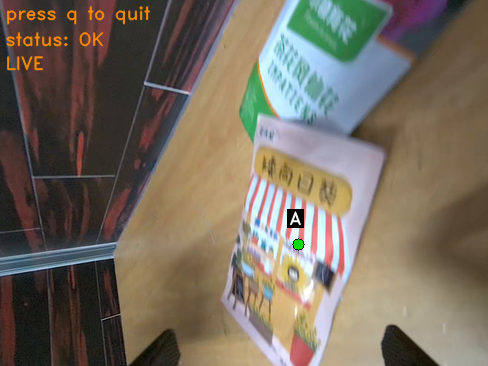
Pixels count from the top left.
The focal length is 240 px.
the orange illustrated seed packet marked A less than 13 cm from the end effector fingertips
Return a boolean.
True
